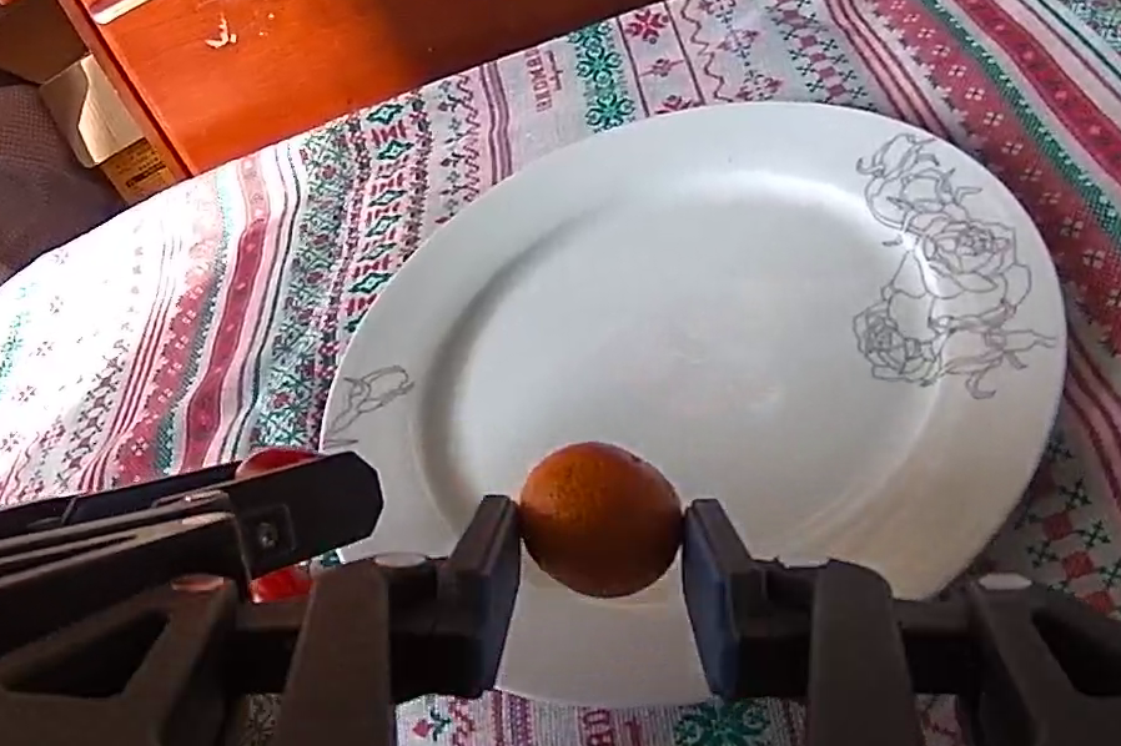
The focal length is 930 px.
Work out the camera-relative left/right, up/down and forward/back move that takes the white plate at (805, 310) to the spot where the small orange at (597, 512) is. Report lengths in millimeters.
left 57, down 30, back 110

Does the small orange at (597, 512) measure under 10 mm across? (yes/no)
No

